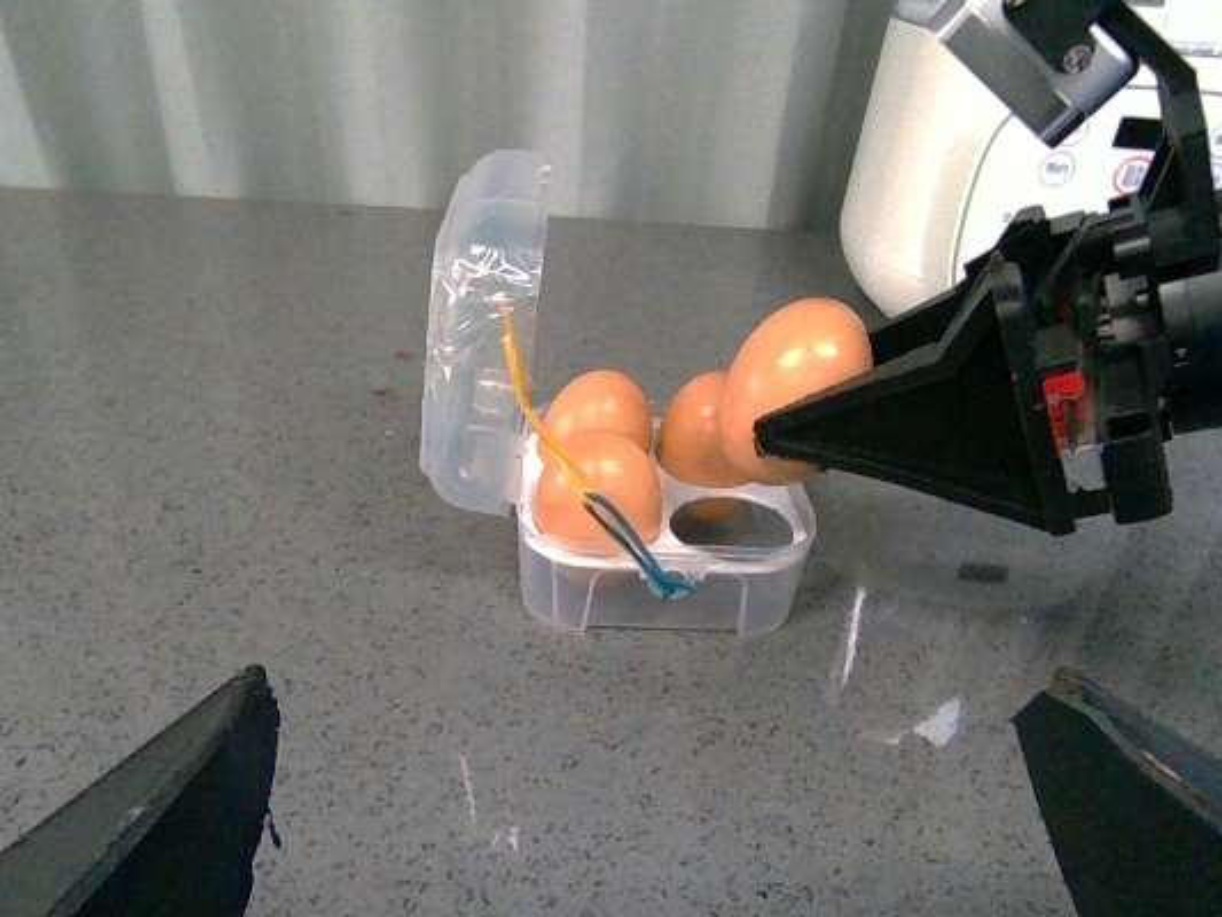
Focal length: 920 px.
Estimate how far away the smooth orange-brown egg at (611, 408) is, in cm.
32.2
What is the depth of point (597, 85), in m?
0.69
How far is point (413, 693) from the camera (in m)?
0.28
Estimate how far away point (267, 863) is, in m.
0.23
